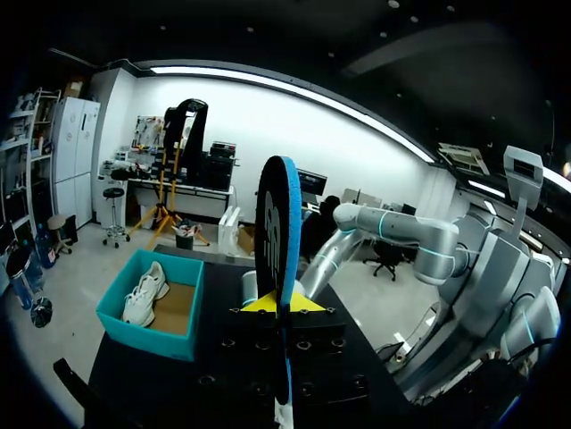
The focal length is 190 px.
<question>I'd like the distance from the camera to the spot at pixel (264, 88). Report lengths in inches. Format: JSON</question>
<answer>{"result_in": 100.6}</answer>
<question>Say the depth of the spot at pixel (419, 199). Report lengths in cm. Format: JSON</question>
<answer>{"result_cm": 403.4}</answer>
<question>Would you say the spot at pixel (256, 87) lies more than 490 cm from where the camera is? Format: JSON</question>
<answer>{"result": false}</answer>
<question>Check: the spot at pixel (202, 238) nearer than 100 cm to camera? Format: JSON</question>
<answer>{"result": false}</answer>
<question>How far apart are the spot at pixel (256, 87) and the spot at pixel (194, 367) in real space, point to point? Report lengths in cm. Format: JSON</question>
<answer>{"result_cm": 336.6}</answer>
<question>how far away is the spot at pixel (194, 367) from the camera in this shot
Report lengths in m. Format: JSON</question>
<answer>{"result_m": 0.372}</answer>
